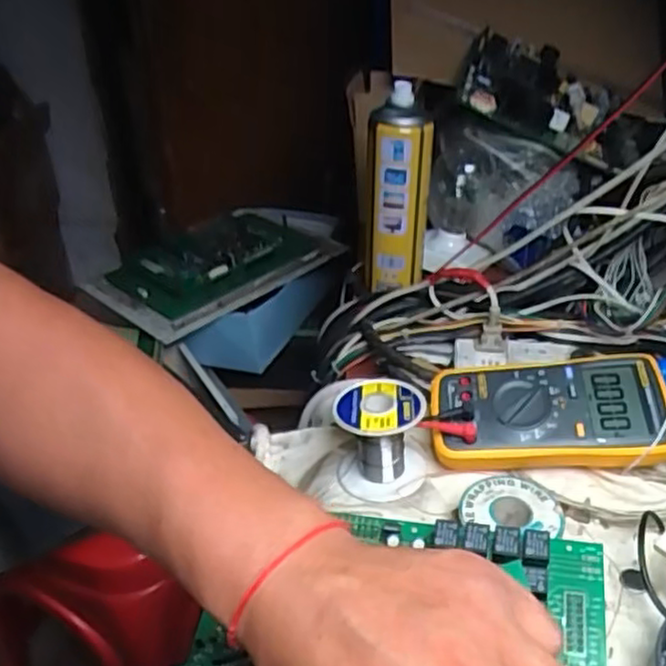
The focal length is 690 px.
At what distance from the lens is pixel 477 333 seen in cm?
64.0

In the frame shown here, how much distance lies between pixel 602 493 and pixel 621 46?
0.792 meters

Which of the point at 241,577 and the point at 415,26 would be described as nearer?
the point at 241,577

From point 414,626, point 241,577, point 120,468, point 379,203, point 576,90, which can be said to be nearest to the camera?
point 414,626

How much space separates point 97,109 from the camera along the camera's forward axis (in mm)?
1836

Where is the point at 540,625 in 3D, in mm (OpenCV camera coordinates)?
(77, 109, 246)

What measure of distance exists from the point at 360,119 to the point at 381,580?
2.231 ft

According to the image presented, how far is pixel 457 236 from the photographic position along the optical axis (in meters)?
0.781

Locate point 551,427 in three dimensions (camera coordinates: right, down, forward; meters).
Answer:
(0.161, 0.069, 0.492)

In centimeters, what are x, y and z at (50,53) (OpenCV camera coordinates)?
(-66.7, -66.6, 180.0)

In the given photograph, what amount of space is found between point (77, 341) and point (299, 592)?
6.30 inches

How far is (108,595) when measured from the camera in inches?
28.85

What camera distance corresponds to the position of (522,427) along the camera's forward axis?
49.6cm

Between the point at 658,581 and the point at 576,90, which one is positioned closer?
the point at 658,581

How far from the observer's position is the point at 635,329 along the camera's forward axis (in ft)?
1.943

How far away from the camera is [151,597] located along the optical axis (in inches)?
28.89

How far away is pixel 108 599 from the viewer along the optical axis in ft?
2.406

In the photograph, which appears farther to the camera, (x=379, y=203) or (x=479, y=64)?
(x=479, y=64)

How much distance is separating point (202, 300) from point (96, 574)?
1.136 ft

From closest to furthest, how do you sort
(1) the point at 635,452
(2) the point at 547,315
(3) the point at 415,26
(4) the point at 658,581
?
(4) the point at 658,581, (1) the point at 635,452, (2) the point at 547,315, (3) the point at 415,26

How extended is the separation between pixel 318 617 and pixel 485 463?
0.278 meters

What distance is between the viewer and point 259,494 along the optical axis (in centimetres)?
29.2

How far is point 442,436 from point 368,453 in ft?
0.191
